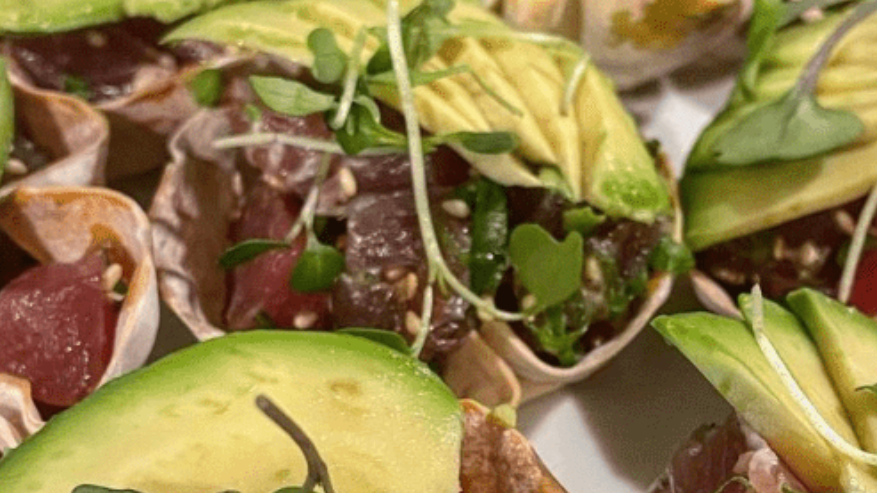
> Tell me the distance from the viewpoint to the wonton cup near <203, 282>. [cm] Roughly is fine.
21
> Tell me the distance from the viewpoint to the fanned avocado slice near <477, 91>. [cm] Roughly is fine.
20
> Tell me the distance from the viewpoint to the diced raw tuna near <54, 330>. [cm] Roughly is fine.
19
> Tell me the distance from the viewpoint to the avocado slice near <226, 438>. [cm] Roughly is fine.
17
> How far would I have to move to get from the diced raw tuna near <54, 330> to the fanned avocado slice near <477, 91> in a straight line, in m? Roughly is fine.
0.05
